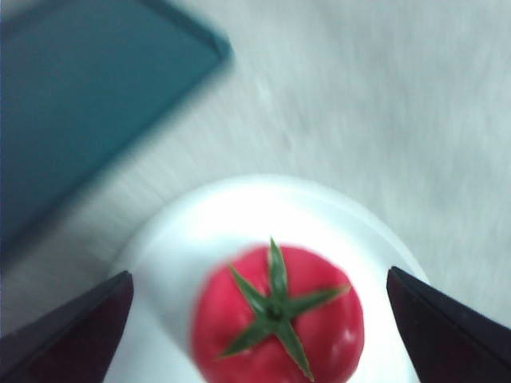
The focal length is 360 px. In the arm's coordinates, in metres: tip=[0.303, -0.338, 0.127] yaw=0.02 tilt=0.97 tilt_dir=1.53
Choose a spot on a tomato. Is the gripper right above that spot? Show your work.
Tomato: pixel (329, 330)
Going straight down, the gripper lands at: (257, 308)
Offset right in the image: about 0.030 m
Offset up in the image: about -0.008 m
Image right, in the arm's axes = (cos(yaw), sin(yaw)) = (cos(0.02), sin(0.02)) = (1.000, 0.020)
Image up, in the arm's axes = (-sin(yaw), cos(yaw)) = (-0.020, 1.000)
Move = offset right * image right + offset up * image up = 0.030 * (1.000, 0.020) + (-0.008) * (-0.020, 1.000) = (0.030, -0.007) m
Goal = tip + move = (0.303, -0.338) + (0.030, -0.007) = (0.333, -0.345) m
Distance to move = sqrt(0.030^2 + (-0.007)^2) = 0.031 m
Lined up (within 0.02 m)? 0.031 >= 0.02, so no
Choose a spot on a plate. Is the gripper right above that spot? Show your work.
Plate: pixel (229, 215)
Going straight down, the gripper lands at: (257, 308)
Offset right in the image: about -0.015 m
Offset up in the image: about 0.073 m
Image right, in the arm's axes = (cos(yaw), sin(yaw)) = (cos(0.02), sin(0.02)) = (1.000, 0.020)
Image up, in the arm's axes = (-sin(yaw), cos(yaw)) = (-0.020, 1.000)
Move = offset right * image right + offset up * image up = -0.015 * (1.000, 0.020) + 0.073 * (-0.020, 1.000) = (-0.016, 0.073) m
Goal = tip + move = (0.303, -0.338) + (-0.016, 0.073) = (0.287, -0.265) m
Distance to move = sqrt((-0.016)^2 + 0.073^2) = 0.075 m
Lined up (within 0.02 m)? 0.075 >= 0.02, so no
